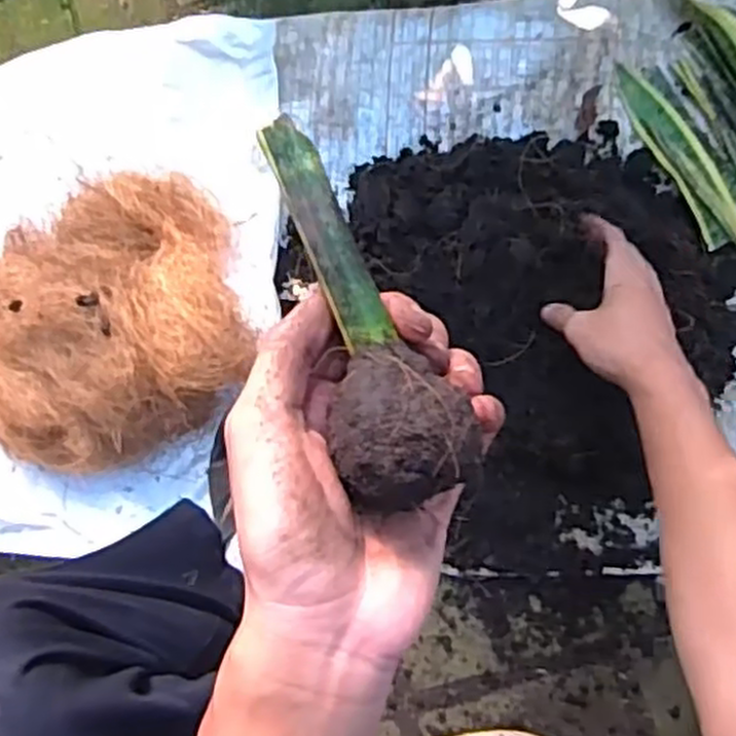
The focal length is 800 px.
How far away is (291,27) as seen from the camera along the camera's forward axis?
0.817 meters

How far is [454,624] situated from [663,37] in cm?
57.9

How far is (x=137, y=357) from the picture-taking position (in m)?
0.715

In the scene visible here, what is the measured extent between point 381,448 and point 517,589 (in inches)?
21.62

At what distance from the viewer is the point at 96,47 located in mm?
807

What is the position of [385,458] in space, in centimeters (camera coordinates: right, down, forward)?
(0.5, 2.9, 24.8)

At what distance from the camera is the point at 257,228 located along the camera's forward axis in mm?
775

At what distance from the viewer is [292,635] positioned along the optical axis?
244 millimetres

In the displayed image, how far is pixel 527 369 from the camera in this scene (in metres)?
0.732

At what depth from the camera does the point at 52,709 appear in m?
0.284

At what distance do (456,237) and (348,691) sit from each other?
1.762 ft

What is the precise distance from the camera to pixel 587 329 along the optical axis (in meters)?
0.588

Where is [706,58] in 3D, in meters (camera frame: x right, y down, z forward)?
(0.305, -0.276, 0.757)

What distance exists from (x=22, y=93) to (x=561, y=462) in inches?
25.72

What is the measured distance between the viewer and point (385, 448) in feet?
0.812

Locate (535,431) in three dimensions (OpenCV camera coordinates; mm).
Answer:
(146, 59, 709)

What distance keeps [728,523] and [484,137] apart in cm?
46.1

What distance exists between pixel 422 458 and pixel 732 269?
0.586m
